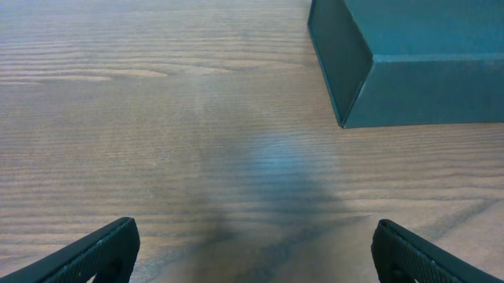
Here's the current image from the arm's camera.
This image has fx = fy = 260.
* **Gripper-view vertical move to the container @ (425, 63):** up
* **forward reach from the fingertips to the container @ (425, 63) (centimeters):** 12
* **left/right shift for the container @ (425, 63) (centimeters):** 13 to the right
